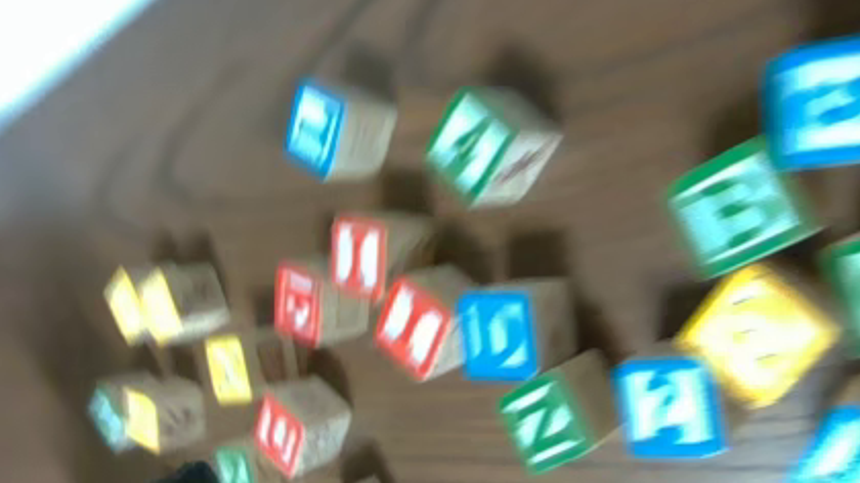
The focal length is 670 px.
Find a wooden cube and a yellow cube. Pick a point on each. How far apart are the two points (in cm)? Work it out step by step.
Wooden cube: at (492, 144), depth: about 22.5 cm
Yellow cube: at (756, 332), depth: about 18.5 cm
Difference across the image: about 9.6 cm
Depth difference = 22.5 - 18.5 = 4.0 cm
Straight-line distance = sqrt(difference across the image^2 + depth difference^2) = sqrt(9.6^2 + 4.0^2) = 10.4 cm
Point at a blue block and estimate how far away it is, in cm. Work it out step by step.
Location: (670, 402)
Edge pixels: (665, 358), (674, 456)
Size in the image = sqrt((674 - 665)^2 + (456 - 358)^2) = 98 px
Physical size: about 3.0 cm
Distance = focal length * physical size / size in the image = 670 * 3.0 / 98 = 20.5 cm
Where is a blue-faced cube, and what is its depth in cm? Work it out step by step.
Location: (844, 82)
Edge pixels: (836, 38), (851, 162)
Size in the image = sqrt((851 - 836)^2 + (162 - 38)^2) = 125 px
Physical size: about 3.1 cm
Distance = focal length * physical size / size in the image = 670 * 3.1 / 125 = 16.6 cm
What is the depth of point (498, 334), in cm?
23.3
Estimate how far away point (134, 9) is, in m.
0.391
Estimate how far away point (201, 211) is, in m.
0.375
